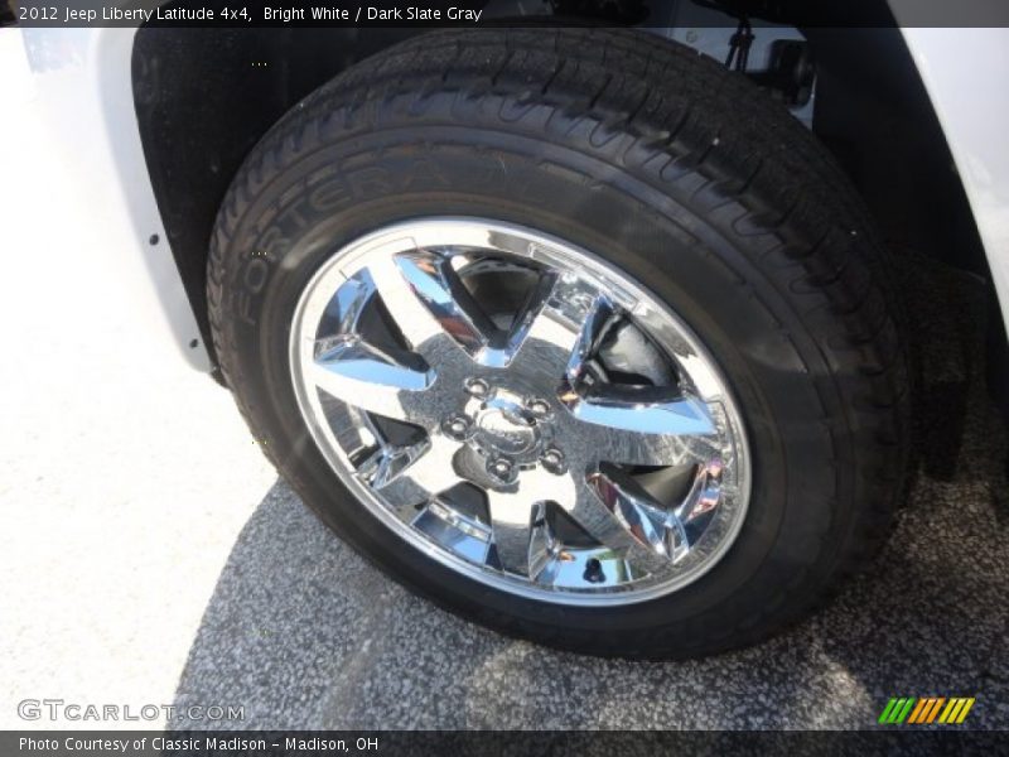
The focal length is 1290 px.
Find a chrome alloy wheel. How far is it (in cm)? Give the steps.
Position in the image: (521, 411)
Edges: (309, 287), (733, 536)
Size in the image = √((733 - 309)² + (536 - 287)²) = 492 px
True size ≈ 49.8 cm
Distance = focal length · true size / size in the image = 1290 · 49.8 / 492 = 130.6 cm
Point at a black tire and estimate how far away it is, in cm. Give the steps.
Position in the image: (653, 221)
Edges: (295, 110), (901, 468)
Size in the image = √((901 - 295)² + (468 - 110)²) = 704 px
True size ≈ 63.3 cm
Distance = focal length · true size / size in the image = 1290 · 63.3 / 704 = 116.0 cm
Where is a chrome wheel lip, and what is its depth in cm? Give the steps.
Position in the image: (626, 299)
Edges: (319, 269), (743, 519)
Size in the image = √((743 - 319)² + (519 - 269)²) = 492 px
True size ≈ 46.0 cm
Distance = focal length · true size / size in the image = 1290 · 46.0 / 492 = 120.6 cm
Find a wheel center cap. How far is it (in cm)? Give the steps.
Position in the image: (507, 425)
Edges: (481, 403), (535, 451)
Size in the image = √((535 - 481)² + (451 - 403)²) = 72 px
True size ≈ 7.4 cm
Distance = focal length · true size / size in the image = 1290 · 7.4 / 72 = 132.6 cm
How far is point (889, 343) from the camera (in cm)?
114.7
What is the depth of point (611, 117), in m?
1.11
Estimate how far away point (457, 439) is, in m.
1.35
